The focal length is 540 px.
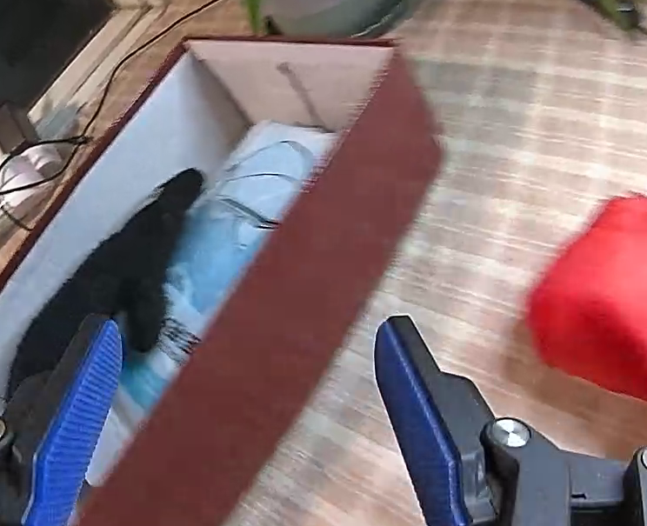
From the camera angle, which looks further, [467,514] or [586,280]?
[586,280]

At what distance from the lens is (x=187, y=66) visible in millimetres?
371

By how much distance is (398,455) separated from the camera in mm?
263

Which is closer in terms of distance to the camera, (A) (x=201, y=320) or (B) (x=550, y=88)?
(A) (x=201, y=320)

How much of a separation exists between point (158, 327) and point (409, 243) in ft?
0.51

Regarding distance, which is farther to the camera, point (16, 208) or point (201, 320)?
point (16, 208)

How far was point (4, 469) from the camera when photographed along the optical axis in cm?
6.8

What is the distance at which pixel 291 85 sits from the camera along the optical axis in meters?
0.35

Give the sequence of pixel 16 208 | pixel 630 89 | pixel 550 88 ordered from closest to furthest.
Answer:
1. pixel 630 89
2. pixel 550 88
3. pixel 16 208

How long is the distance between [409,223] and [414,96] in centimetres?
7.7

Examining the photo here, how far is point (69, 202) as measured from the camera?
1.084ft

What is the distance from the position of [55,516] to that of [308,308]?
19.9cm

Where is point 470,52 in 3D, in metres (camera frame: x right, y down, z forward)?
(0.117, -0.157, 0.381)

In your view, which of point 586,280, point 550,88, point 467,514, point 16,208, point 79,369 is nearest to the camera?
point 467,514

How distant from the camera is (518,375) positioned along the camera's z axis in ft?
0.85

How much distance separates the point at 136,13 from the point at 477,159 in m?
0.55

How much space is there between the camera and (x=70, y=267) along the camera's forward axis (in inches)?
13.67

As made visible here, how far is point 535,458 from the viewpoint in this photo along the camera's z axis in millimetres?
76

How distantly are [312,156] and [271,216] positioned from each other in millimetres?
46

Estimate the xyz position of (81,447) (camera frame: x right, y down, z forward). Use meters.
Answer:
(-0.042, 0.035, 0.086)

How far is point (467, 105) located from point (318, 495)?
0.27 meters

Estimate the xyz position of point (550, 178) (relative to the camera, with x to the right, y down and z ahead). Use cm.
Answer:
(13.9, -4.7, 30.4)

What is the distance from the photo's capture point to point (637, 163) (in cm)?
28.1
